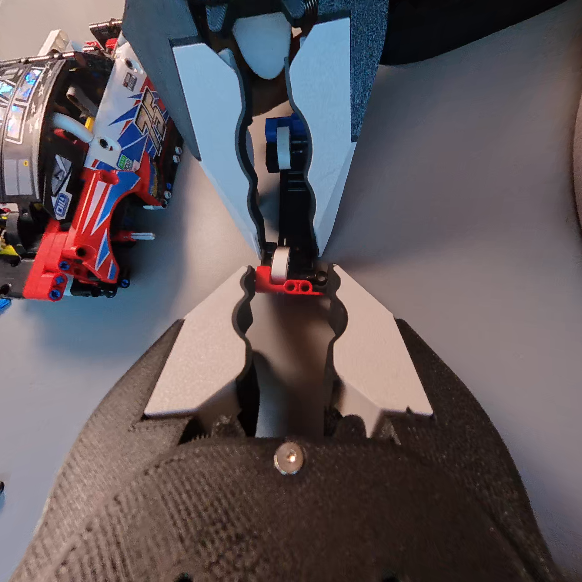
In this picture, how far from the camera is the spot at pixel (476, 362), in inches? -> 5.2 inches.
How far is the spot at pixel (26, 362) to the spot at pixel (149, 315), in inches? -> 3.8 inches.
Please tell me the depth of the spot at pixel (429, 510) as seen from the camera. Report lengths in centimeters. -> 4.3 centimeters.
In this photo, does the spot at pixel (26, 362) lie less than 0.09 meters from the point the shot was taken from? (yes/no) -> No.
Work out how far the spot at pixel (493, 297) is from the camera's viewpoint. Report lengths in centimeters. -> 13.8 centimeters.
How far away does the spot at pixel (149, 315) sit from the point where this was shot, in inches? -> 6.6 inches.
